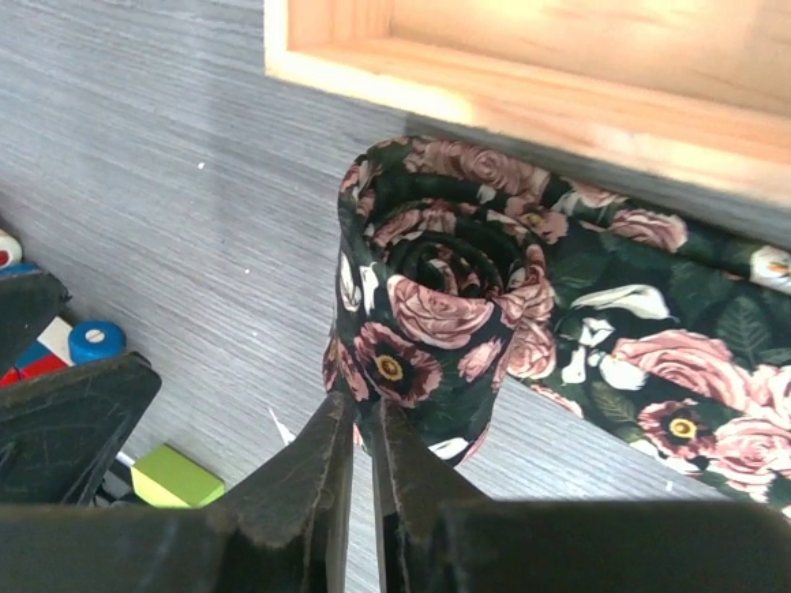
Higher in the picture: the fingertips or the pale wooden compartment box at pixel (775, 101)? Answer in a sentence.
In the picture, the pale wooden compartment box at pixel (775, 101) appears higher than the fingertips.

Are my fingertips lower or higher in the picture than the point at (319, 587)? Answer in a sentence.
In the picture, the fingertips appear higher than the point at (319, 587).

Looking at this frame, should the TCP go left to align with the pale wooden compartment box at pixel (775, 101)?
No

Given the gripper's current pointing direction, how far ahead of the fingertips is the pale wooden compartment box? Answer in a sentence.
The forward distance from the fingertips along the tool axis to the pale wooden compartment box is 0.04 m.

